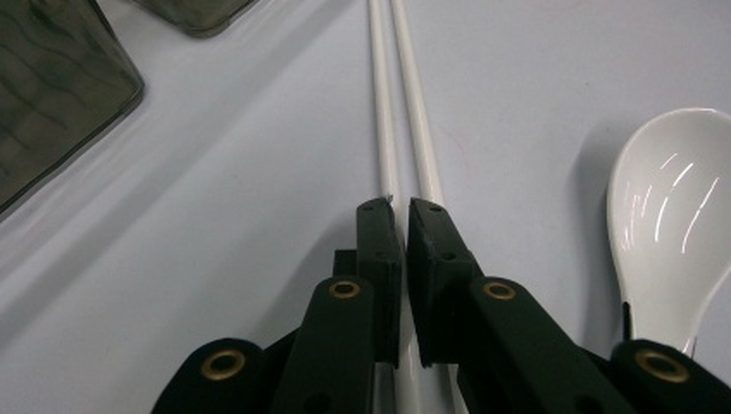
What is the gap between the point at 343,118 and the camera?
0.134 m

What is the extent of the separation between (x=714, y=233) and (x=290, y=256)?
113mm

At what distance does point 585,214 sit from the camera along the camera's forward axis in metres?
0.124

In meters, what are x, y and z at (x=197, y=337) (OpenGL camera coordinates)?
(-0.046, -0.035, -0.102)

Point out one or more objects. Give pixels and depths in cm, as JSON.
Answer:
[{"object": "white plastic chopsticks", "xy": [414, 104], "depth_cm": 13.7}]

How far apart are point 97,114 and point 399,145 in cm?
9.8

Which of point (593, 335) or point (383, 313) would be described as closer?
point (383, 313)

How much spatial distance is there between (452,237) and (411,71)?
0.084 m

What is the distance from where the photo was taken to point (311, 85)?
0.457 ft

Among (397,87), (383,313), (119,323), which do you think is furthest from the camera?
(397,87)

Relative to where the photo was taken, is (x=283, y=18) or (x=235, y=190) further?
(x=283, y=18)

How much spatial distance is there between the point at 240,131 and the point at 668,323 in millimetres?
135

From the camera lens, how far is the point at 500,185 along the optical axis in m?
0.126

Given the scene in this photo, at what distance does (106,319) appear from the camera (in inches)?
4.01

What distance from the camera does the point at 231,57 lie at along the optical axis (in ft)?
0.467

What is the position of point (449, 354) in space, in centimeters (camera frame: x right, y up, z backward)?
(1.8, -3.1, -8.0)

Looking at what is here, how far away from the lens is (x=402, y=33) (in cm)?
15.2

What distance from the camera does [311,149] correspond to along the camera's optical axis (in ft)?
0.420
